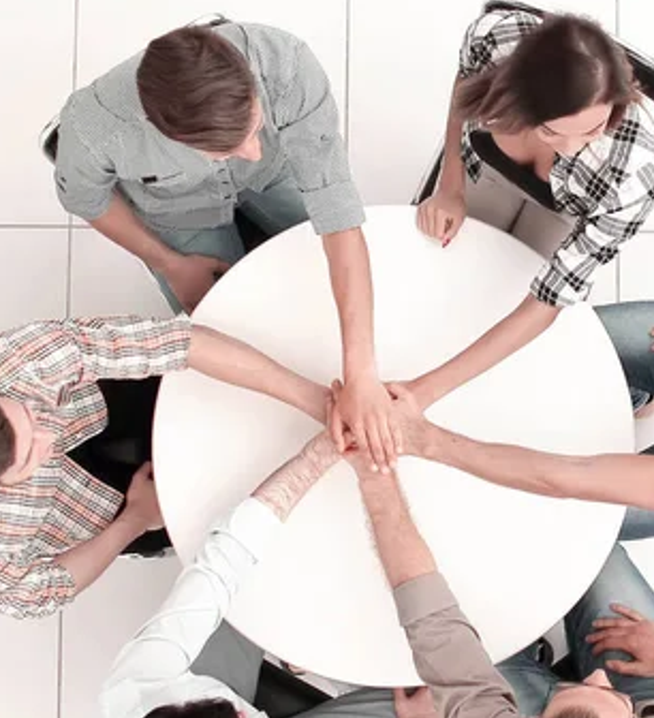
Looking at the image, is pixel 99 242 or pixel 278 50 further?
pixel 99 242

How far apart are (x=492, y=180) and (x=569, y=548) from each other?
26.6 inches

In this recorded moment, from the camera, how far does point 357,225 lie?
1.73 metres

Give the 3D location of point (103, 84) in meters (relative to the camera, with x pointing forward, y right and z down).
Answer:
(1.69, -0.35, -0.44)

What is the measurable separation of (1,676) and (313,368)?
3.81 ft

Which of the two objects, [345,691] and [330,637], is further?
[345,691]

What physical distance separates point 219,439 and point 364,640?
1.37ft

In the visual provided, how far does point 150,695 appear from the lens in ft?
5.25

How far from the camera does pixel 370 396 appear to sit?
65.6 inches

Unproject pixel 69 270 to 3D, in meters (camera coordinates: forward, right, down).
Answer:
(2.46, -0.60, -0.20)

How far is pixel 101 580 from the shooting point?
2372 millimetres

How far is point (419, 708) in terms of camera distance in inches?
77.0

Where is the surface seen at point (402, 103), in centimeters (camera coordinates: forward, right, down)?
(247, 18, -61)

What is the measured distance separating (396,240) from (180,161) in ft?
1.28

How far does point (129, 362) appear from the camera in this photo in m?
1.73

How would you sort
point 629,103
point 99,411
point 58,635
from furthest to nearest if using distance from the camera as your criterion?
1. point 58,635
2. point 99,411
3. point 629,103

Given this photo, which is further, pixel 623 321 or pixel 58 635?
pixel 58 635

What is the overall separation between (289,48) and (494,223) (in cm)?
52

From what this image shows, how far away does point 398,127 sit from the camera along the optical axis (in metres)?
2.46

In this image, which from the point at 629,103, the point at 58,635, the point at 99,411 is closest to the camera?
the point at 629,103

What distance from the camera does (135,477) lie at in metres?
1.97

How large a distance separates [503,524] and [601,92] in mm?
705

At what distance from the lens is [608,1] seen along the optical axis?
2472mm
